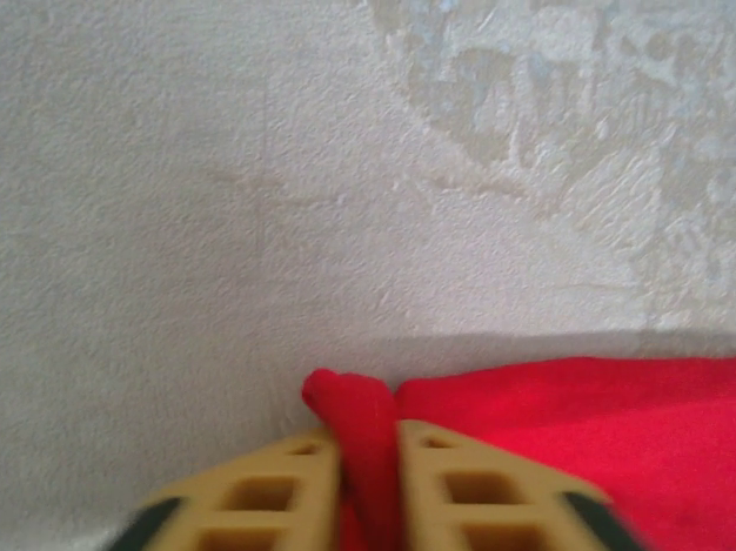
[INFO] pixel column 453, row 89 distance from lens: 10.1 centimetres
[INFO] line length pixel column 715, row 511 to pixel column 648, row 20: 13.8 centimetres
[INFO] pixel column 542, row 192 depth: 11.1 centimetres
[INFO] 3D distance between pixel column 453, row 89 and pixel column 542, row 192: 3.3 centimetres
